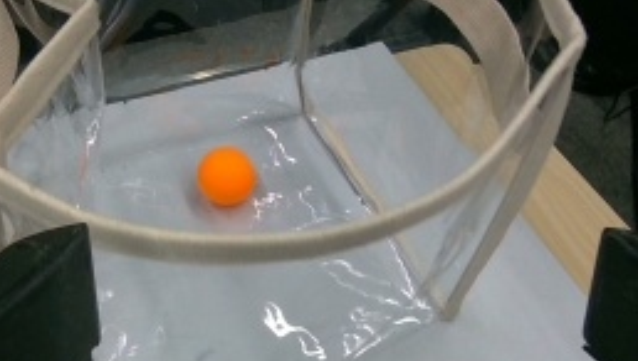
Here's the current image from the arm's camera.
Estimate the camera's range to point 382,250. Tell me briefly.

Point 382,250 appears at a camera distance of 37.7 cm.

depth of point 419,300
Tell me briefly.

Point 419,300 sits 35.6 cm from the camera.

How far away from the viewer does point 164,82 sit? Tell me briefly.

The distance from the camera to point 164,82 is 42.3 cm.

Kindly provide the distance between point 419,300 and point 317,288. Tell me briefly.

Straight-line distance, point 419,300 to point 317,288: 6.8 cm.

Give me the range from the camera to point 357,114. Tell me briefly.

Point 357,114 lies at roughly 45.6 cm from the camera.

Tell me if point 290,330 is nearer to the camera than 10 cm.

no

